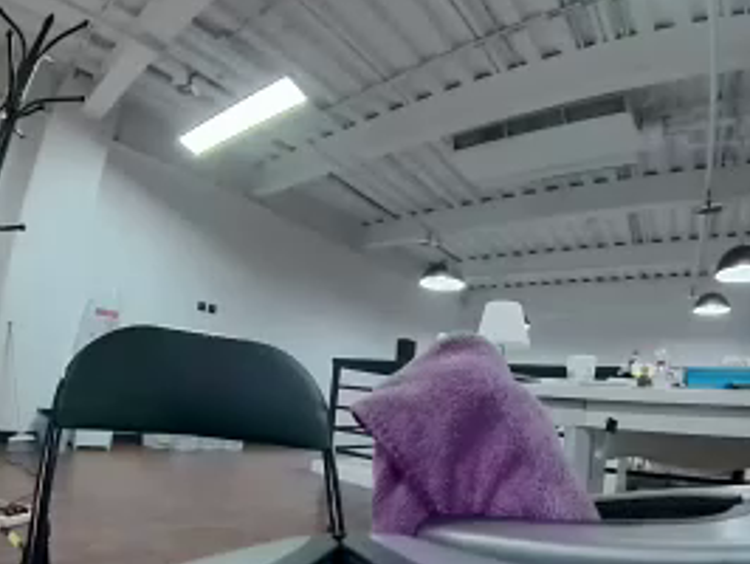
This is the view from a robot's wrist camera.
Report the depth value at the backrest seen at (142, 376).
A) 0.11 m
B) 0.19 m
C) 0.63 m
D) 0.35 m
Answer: C) 0.63 m
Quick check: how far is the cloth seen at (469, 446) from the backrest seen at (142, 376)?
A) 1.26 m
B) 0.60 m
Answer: B) 0.60 m
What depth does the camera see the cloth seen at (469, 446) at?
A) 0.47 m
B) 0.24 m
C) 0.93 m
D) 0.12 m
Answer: D) 0.12 m
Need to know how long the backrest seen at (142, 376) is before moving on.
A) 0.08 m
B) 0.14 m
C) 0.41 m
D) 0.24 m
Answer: C) 0.41 m
